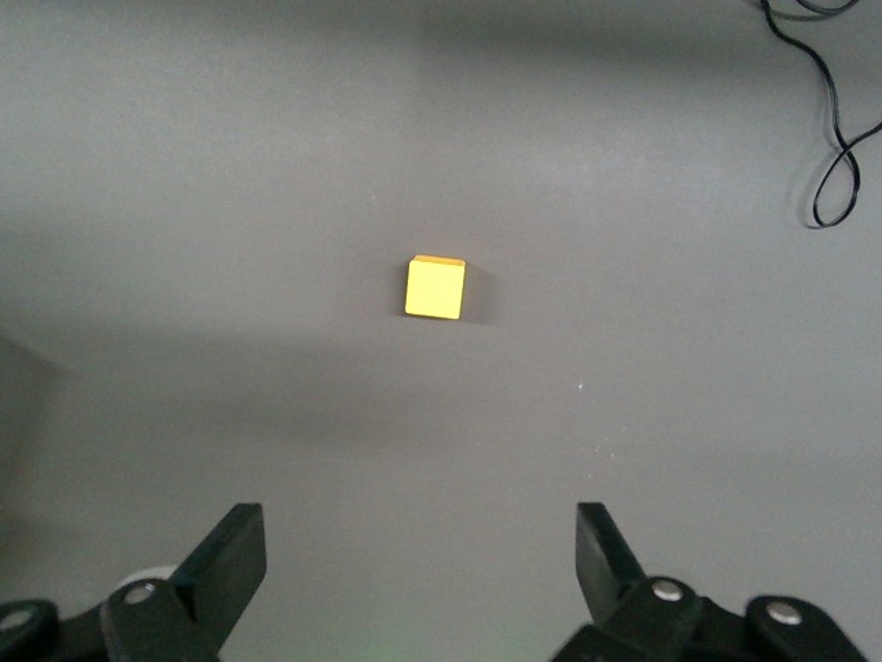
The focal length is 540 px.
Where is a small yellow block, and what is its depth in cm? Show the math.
Position in the image: (436, 279)
Edge pixels: (431, 316), (438, 258)
Size in pixels = √((438 - 431)² + (316 - 258)²) = 58 px
Actual size ≈ 5.5 cm
Depth = focal length × actual size / size in pixels = 540 × 5.5 / 58 = 51.2 cm
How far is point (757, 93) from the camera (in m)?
0.49
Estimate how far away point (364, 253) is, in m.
0.54
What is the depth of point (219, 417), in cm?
58.0
